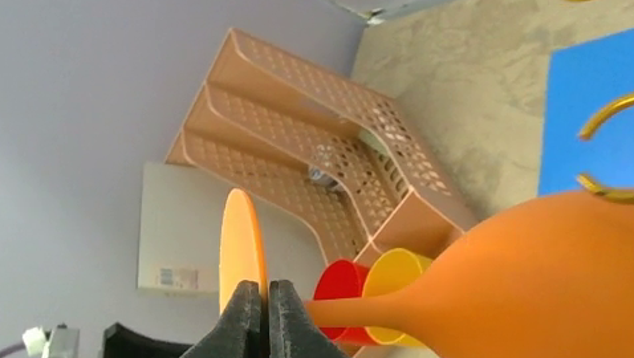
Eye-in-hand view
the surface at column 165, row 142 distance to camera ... 0.906 m
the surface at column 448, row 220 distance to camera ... 0.630 m
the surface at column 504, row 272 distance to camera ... 0.170 m
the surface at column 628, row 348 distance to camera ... 0.161 m
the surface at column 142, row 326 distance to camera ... 0.895 m
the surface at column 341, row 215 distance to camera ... 0.861 m
